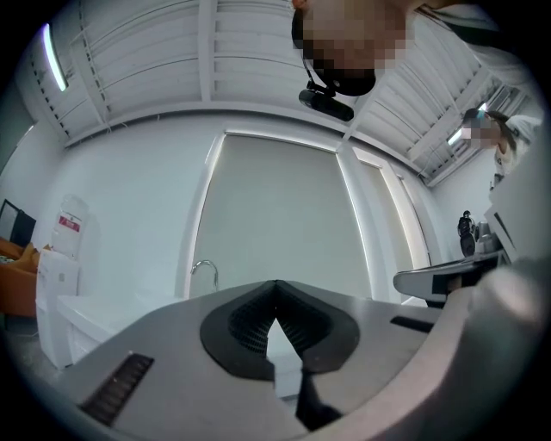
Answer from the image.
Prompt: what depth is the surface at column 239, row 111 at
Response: Around 142.2 cm.

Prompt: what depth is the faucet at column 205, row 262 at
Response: Around 58.7 cm.

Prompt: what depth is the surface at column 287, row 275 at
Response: Around 92.1 cm.

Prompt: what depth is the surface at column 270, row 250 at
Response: Around 97.2 cm.

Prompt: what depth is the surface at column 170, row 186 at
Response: Around 83.0 cm.

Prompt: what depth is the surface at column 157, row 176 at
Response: Around 83.9 cm.

